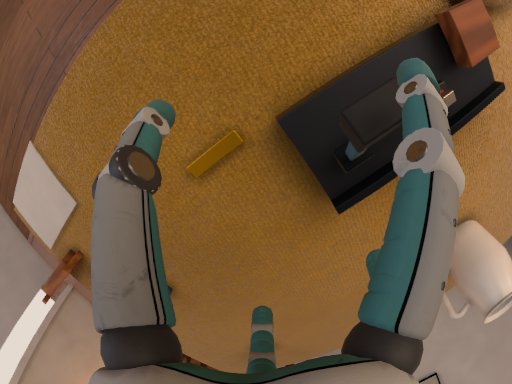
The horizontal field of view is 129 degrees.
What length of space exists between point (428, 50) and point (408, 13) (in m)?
0.08

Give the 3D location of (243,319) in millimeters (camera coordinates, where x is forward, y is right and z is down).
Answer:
(551, -34, 347)

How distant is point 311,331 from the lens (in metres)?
0.58

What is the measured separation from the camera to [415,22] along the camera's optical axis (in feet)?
0.76

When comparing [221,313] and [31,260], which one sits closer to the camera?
[221,313]

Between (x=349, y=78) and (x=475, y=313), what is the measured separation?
8.079ft

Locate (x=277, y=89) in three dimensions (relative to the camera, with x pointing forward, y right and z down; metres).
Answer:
(0.302, 0.031, -0.147)

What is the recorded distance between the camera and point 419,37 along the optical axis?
21.4 centimetres

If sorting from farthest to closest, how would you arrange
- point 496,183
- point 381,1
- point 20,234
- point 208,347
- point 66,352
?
point 20,234, point 66,352, point 208,347, point 496,183, point 381,1

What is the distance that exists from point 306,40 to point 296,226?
310 millimetres

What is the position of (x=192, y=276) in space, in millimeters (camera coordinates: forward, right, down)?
(475, -143, 191)

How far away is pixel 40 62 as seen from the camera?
83.8 centimetres

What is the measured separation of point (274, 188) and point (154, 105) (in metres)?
0.29

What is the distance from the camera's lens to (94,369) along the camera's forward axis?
1.39 m

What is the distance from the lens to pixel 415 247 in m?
0.04

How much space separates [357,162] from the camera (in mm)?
259

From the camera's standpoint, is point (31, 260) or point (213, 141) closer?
point (213, 141)

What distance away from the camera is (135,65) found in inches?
11.08

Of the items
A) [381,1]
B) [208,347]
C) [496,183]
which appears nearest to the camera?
[381,1]

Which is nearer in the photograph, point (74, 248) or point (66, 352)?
point (74, 248)

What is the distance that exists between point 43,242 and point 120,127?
0.52 m

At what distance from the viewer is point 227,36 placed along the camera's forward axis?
0.27 metres

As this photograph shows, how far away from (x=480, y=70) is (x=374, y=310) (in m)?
0.47
